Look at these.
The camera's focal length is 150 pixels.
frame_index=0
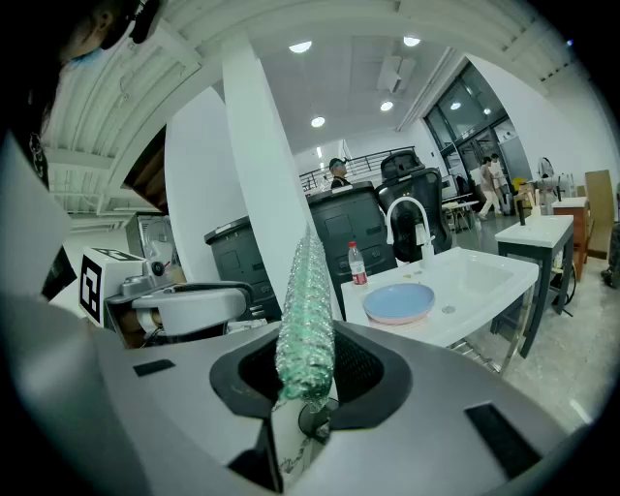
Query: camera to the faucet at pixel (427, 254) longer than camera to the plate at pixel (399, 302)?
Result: yes
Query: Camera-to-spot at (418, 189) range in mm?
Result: 887 mm
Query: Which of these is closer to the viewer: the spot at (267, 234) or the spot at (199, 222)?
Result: the spot at (267, 234)
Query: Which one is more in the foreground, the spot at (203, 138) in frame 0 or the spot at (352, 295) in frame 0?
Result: the spot at (352, 295) in frame 0
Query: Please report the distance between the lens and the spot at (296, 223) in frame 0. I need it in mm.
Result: 518 mm
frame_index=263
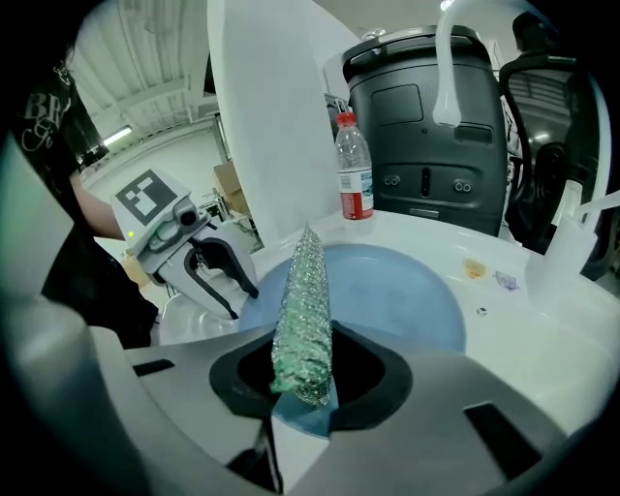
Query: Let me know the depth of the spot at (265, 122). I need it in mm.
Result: 249 mm
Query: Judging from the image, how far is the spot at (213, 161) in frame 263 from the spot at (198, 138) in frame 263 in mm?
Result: 571 mm
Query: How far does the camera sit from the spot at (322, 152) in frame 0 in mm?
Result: 5575 mm
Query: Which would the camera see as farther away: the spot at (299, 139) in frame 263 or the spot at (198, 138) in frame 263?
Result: the spot at (198, 138) in frame 263
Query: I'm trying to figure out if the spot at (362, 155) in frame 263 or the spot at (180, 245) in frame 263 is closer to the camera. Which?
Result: the spot at (180, 245) in frame 263
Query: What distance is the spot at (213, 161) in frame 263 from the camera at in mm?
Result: 2294 mm
